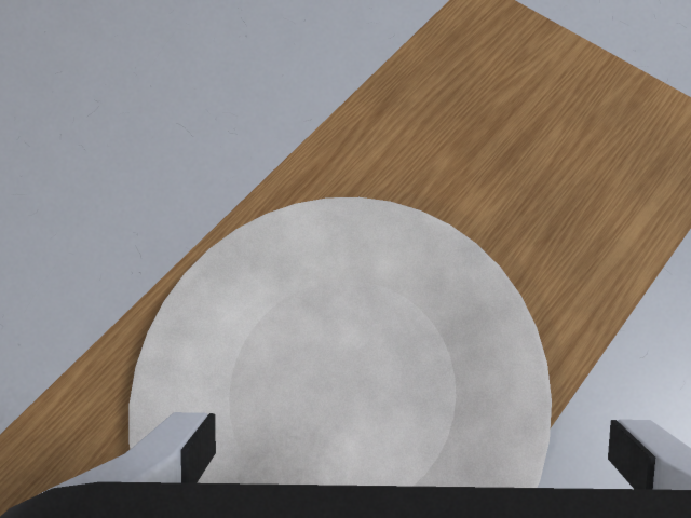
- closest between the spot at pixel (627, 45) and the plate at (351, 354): The plate at (351, 354)
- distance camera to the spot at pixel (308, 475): 28.7 cm
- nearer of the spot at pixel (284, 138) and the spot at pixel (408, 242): The spot at pixel (408, 242)
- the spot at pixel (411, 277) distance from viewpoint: 31.7 cm
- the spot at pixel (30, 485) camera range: 30.7 cm
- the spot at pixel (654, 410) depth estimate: 28.0 cm
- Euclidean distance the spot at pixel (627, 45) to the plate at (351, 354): 31.2 cm
